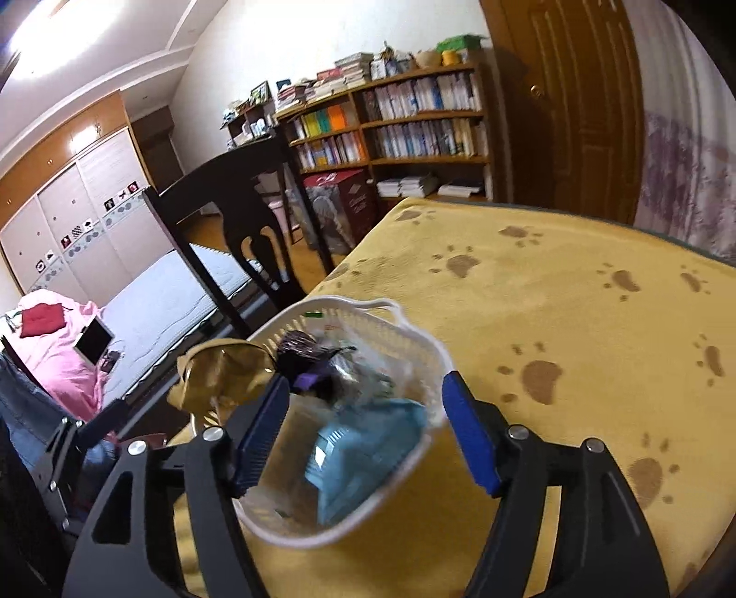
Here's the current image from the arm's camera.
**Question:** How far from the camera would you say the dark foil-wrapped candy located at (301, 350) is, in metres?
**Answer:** 0.19 metres

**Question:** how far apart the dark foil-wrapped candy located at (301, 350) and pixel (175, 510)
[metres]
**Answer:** 0.21 metres

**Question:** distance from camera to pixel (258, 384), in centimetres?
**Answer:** 16 centimetres

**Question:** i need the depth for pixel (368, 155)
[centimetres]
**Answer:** 168 centimetres

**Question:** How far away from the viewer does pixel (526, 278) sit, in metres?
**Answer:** 0.29 metres

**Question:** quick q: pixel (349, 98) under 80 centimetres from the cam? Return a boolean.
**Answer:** False

